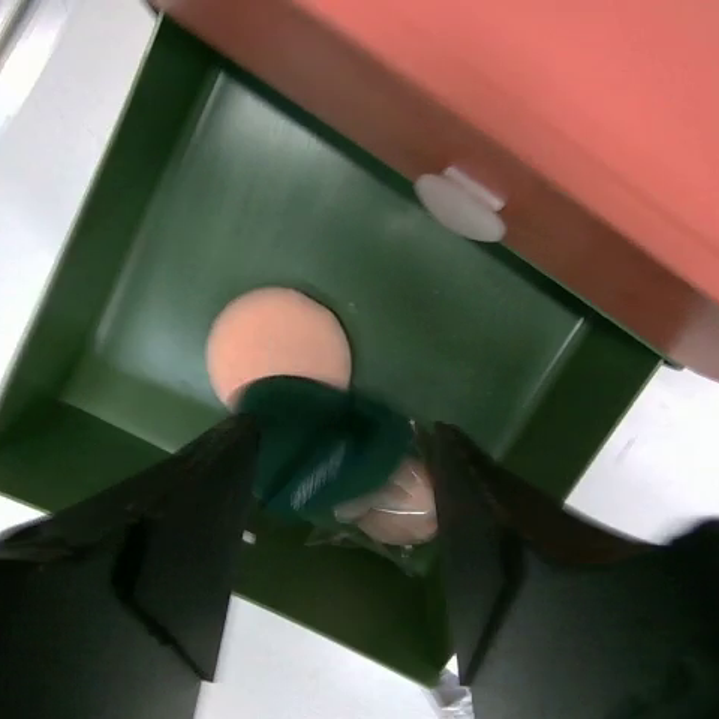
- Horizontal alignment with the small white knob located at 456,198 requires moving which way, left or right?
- Right.
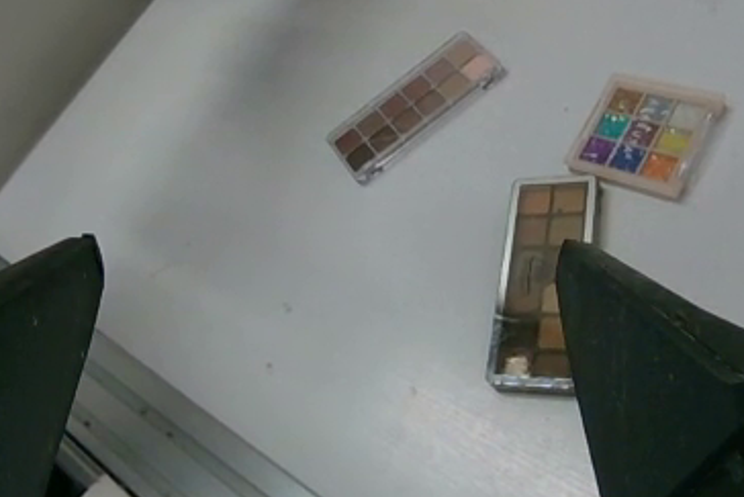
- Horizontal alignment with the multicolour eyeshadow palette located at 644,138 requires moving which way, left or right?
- Right.
